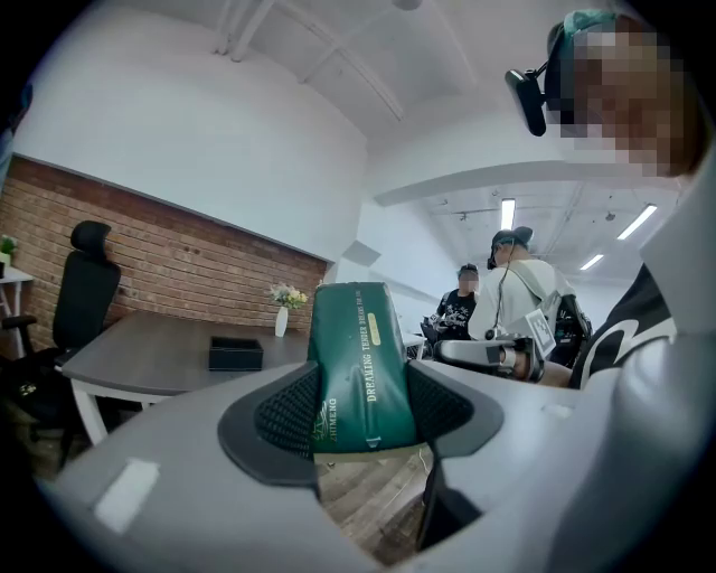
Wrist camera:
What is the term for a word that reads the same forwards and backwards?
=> Such a word is called a palindrome.
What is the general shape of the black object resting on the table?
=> It is a rectangular box shape.
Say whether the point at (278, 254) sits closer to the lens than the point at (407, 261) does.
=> Yes
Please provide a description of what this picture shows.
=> A gripper holds a green package in a white-walled office with a brick-clad lower wall, a dark table bearing a vase of flowers and a black box, a black office chair, and several people on the right.
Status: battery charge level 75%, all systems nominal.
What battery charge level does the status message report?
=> The status message reports a battery charge level of 75%.
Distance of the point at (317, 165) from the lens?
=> 1.27 meters
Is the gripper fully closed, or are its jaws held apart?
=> The jaws are held apart, as there is a green package between them.
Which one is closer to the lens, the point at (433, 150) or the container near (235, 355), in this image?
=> The container near (235, 355)
